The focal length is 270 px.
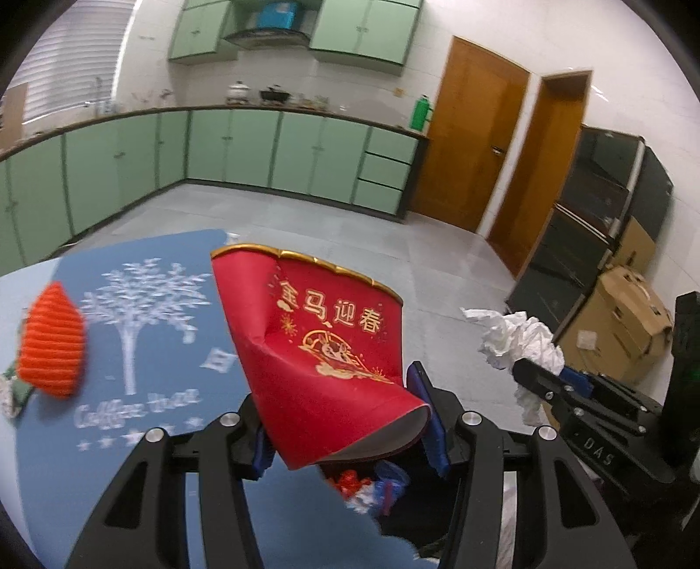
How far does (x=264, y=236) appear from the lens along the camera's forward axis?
58.31 inches

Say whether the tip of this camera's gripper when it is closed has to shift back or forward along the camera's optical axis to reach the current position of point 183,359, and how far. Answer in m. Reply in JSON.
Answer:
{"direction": "forward", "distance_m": 0.077}

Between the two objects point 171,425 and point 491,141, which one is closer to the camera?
point 171,425

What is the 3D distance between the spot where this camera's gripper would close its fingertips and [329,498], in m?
0.110

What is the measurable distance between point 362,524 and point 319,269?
7.49 inches

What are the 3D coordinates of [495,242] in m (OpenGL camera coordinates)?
(1.526, 0.580, -2.496)

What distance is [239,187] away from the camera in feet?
6.843

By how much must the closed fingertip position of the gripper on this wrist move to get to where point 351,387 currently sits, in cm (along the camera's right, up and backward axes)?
(0.1, 1.1, 6.1)

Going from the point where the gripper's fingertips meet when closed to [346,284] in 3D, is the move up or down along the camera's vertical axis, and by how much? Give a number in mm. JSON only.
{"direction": "up", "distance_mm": 40}

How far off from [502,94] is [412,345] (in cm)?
260.4

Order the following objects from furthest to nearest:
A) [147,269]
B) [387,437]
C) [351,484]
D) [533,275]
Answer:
[533,275]
[351,484]
[147,269]
[387,437]

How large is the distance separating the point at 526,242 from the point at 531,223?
0.648 feet

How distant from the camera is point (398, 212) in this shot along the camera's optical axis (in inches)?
82.93

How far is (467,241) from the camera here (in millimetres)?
2282

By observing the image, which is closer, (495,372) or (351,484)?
(351,484)

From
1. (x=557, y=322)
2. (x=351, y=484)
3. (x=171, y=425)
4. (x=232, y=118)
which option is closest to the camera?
(x=171, y=425)

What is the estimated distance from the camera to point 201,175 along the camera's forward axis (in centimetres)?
202.5

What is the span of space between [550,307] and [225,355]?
1308mm

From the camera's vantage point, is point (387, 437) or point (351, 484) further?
point (351, 484)

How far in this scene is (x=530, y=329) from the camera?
16.3 centimetres

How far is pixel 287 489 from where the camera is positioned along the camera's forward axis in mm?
147

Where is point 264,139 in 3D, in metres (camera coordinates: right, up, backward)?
(-0.693, 1.285, -1.825)

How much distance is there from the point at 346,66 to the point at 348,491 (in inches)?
113.04

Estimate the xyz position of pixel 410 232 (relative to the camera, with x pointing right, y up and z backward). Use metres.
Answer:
(0.474, 0.519, -2.049)

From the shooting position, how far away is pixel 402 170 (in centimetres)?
189.3

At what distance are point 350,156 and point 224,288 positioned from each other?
2.098 meters

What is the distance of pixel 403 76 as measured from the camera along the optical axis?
1.808 meters
